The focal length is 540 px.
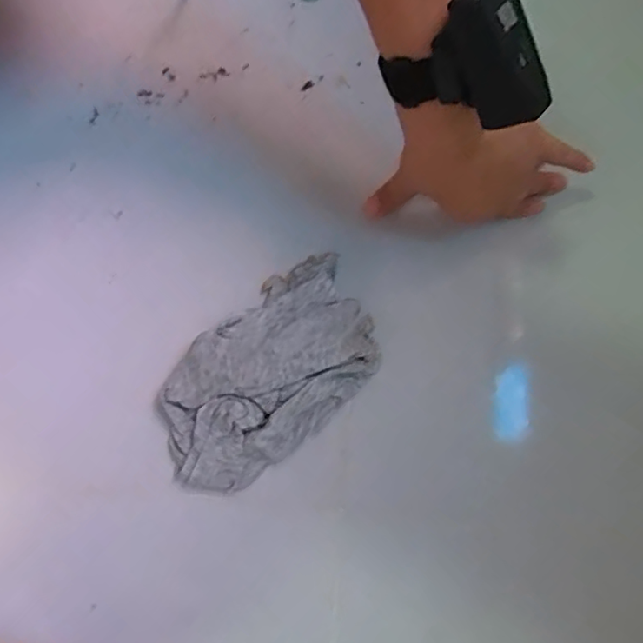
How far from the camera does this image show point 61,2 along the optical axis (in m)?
0.495

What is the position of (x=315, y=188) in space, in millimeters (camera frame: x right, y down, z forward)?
(-5, -119, 483)

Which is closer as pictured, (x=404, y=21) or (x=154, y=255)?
(x=404, y=21)

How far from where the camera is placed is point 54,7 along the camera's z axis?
49.3cm

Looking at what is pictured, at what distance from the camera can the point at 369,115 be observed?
1.584ft

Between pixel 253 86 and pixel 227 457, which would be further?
pixel 253 86

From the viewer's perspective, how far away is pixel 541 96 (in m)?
0.271

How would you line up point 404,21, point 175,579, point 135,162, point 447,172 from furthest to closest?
point 135,162 > point 175,579 > point 447,172 > point 404,21

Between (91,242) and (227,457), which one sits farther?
(91,242)

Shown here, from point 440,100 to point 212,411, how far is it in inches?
10.13

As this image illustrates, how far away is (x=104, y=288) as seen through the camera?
0.464m

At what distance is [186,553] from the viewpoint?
441 mm

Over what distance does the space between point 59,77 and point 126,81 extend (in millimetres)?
59

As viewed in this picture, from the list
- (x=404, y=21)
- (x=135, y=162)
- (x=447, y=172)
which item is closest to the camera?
(x=404, y=21)

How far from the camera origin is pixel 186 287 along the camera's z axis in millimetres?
461

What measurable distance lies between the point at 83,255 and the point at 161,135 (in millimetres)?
125

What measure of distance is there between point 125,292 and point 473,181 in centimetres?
29.5

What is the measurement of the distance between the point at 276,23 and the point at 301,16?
24 mm

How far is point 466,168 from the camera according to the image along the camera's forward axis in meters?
0.371

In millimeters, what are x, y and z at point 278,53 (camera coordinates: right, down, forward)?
(-39, -243, 492)

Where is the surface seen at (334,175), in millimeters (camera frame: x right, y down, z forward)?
(12, -131, 484)

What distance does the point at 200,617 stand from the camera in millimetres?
421

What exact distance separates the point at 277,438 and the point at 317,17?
0.379 m
